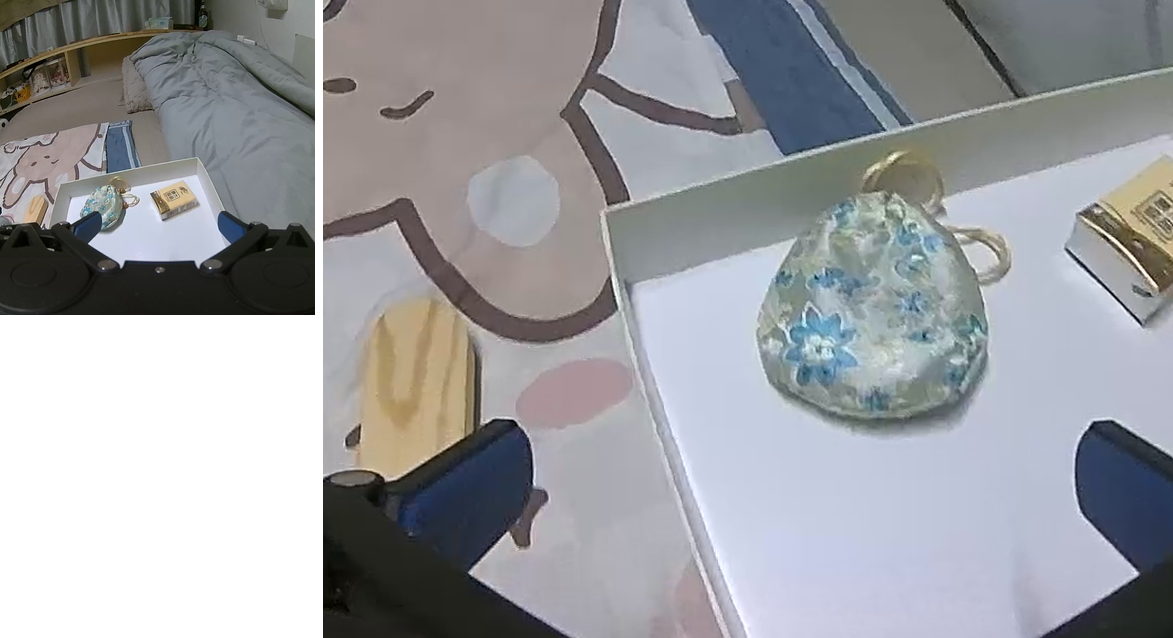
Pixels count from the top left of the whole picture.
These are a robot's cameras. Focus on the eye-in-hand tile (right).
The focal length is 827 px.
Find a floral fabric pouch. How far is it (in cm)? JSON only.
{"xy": [878, 315], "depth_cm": 31.6}
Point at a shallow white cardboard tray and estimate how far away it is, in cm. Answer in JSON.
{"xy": [685, 249], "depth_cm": 34.9}
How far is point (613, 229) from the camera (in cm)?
32.3
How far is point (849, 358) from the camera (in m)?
0.308
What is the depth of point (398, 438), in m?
0.282
